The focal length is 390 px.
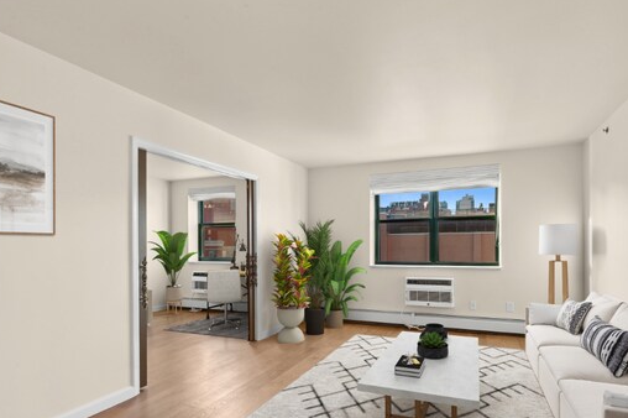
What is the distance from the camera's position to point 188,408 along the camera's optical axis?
9.61 ft

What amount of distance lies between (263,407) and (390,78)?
2692mm

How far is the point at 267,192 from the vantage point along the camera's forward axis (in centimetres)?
540

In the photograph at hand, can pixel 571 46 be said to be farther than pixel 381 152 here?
No

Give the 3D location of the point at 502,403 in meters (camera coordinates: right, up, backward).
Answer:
(1.46, -1.50, -2.92)

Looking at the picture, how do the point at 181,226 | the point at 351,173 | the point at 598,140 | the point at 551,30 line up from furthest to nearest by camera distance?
the point at 181,226
the point at 351,173
the point at 598,140
the point at 551,30

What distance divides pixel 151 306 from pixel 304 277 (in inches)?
110

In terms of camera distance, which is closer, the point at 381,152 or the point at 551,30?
the point at 551,30

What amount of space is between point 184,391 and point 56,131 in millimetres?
2264

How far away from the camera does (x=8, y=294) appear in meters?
2.37

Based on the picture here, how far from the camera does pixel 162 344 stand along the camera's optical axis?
4.85 m

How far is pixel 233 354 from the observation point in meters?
4.35

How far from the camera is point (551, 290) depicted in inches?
181

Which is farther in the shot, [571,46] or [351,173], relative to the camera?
[351,173]

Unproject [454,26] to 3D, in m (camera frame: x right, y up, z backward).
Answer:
(0.82, 1.06, -2.31)

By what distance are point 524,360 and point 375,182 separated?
10.5 ft

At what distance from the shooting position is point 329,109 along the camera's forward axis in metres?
3.71

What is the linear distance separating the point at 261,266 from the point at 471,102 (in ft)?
10.5

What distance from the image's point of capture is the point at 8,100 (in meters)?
2.45

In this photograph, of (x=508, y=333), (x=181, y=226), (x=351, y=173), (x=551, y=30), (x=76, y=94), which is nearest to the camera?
(x=551, y=30)

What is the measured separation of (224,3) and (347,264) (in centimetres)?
464

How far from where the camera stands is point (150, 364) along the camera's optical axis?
4.04 metres

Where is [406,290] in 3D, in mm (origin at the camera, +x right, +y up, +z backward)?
(1376, -1213, -5747)
